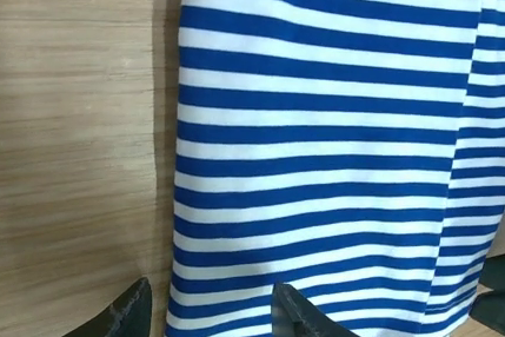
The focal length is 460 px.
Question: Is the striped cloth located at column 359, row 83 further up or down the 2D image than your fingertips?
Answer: up

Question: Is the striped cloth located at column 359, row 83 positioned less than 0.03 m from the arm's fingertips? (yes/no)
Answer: no

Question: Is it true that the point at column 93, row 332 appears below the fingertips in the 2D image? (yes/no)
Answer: yes

